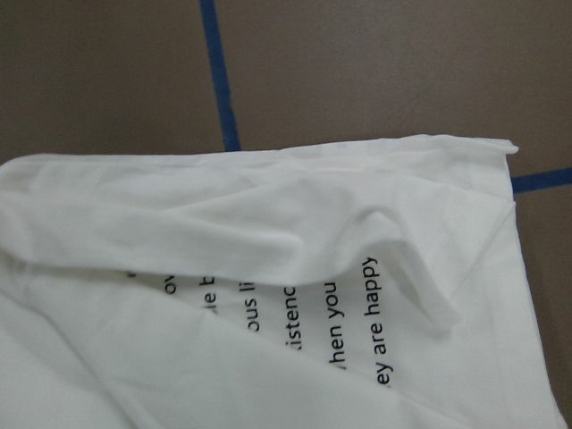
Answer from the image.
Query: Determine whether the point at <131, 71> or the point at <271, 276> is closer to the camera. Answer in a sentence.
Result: The closer one is the point at <271, 276>.
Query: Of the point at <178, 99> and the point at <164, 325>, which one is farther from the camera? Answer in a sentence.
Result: The point at <178, 99> lies farther out.
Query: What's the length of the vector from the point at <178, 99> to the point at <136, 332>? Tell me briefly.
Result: Approximately 14.7 centimetres.
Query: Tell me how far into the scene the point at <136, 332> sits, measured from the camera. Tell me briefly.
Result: Maybe 22.1 centimetres.
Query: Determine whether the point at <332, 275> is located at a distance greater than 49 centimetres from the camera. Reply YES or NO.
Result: NO
